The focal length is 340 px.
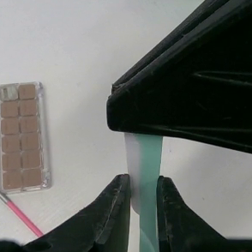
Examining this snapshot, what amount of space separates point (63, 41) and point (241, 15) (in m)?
0.381

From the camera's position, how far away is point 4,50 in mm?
438

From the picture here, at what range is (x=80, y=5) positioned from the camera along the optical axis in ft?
1.557

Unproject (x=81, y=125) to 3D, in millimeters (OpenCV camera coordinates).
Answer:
(-52, 0, 406)

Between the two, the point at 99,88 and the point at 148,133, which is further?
the point at 99,88

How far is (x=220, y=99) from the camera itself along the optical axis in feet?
0.357

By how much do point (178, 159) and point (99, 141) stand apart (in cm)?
9.8

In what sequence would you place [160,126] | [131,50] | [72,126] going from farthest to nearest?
[131,50]
[72,126]
[160,126]

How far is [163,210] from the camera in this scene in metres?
0.100

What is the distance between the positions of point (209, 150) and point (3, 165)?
0.777 feet

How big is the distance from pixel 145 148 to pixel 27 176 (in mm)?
263

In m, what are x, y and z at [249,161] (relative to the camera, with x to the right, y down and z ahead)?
(0.155, 0.044, 0.404)

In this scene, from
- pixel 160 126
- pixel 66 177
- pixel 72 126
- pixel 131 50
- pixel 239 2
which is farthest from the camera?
pixel 131 50

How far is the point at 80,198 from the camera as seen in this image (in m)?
0.372

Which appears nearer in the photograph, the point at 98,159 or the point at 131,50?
the point at 98,159

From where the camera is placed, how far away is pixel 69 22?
462 mm

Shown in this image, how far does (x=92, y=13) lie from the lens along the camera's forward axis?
47.1 centimetres

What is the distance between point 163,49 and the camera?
11.8 centimetres

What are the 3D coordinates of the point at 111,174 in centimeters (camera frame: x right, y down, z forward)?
(-1.6, 5.6, 38.5)

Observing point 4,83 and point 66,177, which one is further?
point 4,83

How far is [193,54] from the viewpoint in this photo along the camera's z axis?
0.340 ft

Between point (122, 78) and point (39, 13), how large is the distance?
0.379 metres
